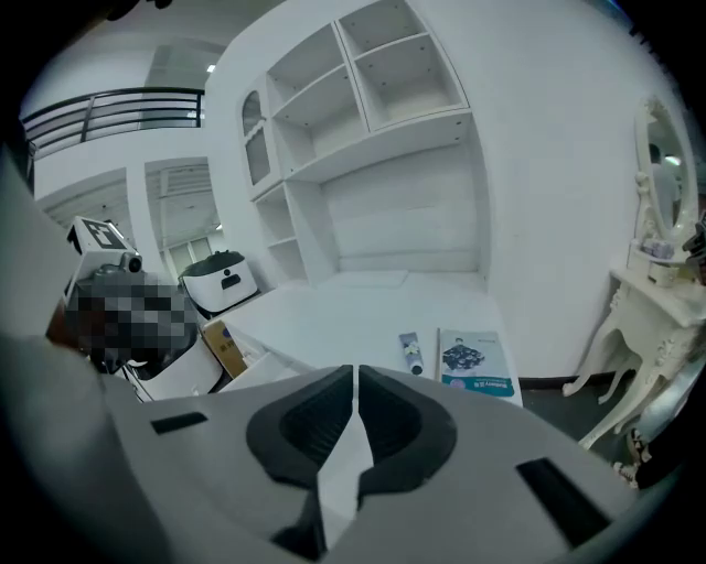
[request] closest to cam between the point at (355, 204) and the point at (245, 243)?
[reply] Depth-wise, of the point at (355, 204) and the point at (245, 243), the nearer is the point at (355, 204).
[request] Estimate how far from the lens the point at (343, 250) is. A rough figure will do.
[reply] The point at (343, 250) sits 90 centimeters from the camera.
[request] the camera and the point at (311, 159) more than 200 centimeters apart?
[reply] no
[request] Which one is more distant from the lens: the point at (291, 271) or the point at (205, 245)?
[reply] In this photo, of the point at (291, 271) and the point at (205, 245), the more distant one is the point at (205, 245).
[request] How far away does the point at (292, 278) sit from the point where this was shot? A rough figure will do.
[reply] From the viewpoint of this photo, the point at (292, 278) is 97 centimeters away.
[request] What's the spatial distance between the point at (343, 250) and the point at (205, 245)? A rough figure will do.
[reply] The segment joining the point at (343, 250) and the point at (205, 245) has a length of 520 centimeters.
[request] Q: distance between the point at (292, 278) and the point at (311, 159)? A rough figure will do.
[reply] distance from the point at (292, 278) to the point at (311, 159) is roughly 67 centimeters
